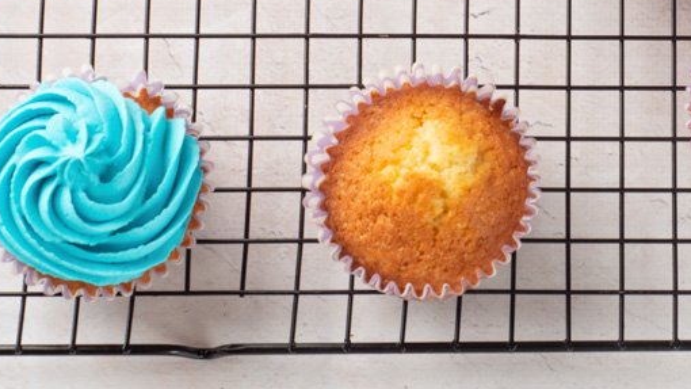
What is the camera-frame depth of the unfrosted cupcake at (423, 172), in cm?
77.8
